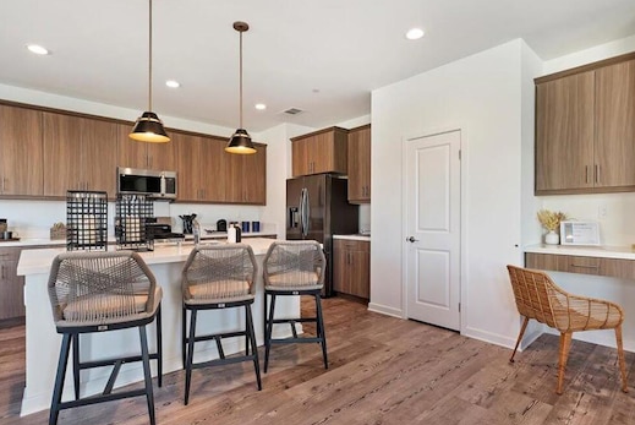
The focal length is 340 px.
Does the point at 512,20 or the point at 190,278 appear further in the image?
the point at 512,20

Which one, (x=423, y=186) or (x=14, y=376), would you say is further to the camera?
(x=423, y=186)

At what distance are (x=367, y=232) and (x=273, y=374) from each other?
9.93 ft

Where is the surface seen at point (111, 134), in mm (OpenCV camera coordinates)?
(-2708, -1025, 4505)

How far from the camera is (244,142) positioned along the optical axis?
3.01 meters

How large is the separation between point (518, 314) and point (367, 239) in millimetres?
1948

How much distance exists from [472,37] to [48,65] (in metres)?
4.12

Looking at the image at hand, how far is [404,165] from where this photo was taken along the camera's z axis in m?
3.91

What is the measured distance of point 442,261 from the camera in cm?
357

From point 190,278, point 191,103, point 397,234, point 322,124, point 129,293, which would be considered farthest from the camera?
point 322,124

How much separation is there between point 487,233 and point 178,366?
290cm

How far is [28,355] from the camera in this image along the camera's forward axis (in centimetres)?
198

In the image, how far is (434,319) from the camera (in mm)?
3600

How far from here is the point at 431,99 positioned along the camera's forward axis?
369 centimetres

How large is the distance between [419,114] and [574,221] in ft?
5.95

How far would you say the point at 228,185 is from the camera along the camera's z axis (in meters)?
5.61

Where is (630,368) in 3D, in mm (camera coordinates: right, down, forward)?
(2424, 1207, 2668)

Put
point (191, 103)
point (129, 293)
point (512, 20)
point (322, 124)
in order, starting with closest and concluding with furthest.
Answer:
1. point (129, 293)
2. point (512, 20)
3. point (191, 103)
4. point (322, 124)

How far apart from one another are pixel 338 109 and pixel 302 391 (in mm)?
3896

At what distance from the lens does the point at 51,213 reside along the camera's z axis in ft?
14.3

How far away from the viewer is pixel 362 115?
17.4 ft

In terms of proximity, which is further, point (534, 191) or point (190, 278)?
point (534, 191)

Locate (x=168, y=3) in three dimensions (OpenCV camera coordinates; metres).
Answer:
(-1.09, -1.53, 2.54)
